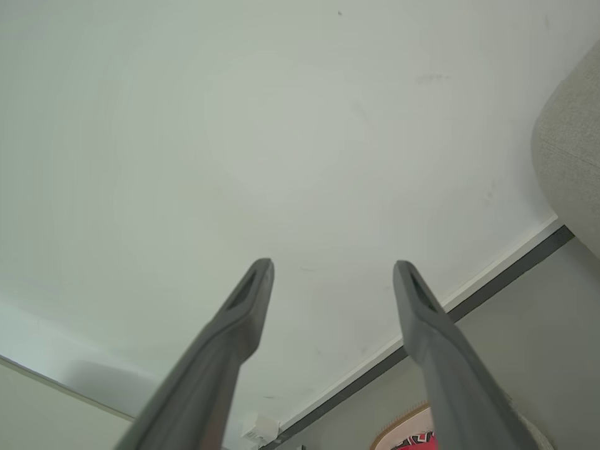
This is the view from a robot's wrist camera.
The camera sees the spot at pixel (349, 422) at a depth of 0.793 m.
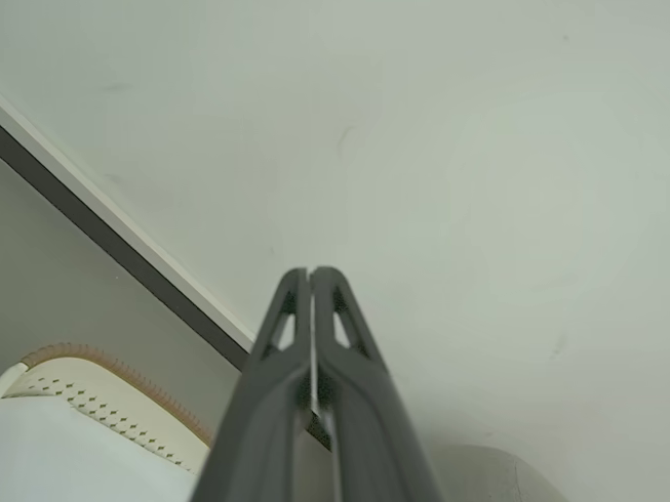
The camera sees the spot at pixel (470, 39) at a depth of 0.500 m.
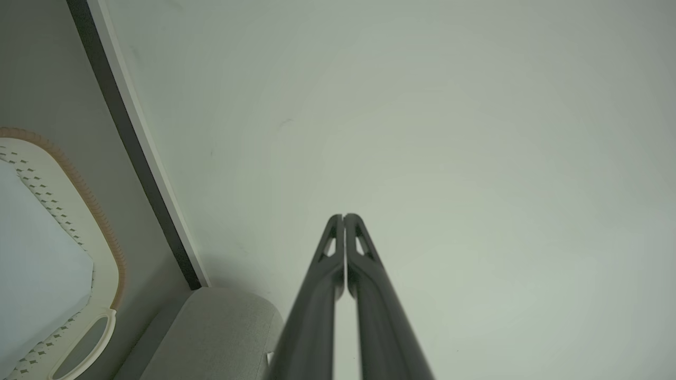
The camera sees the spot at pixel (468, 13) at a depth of 0.413 m.
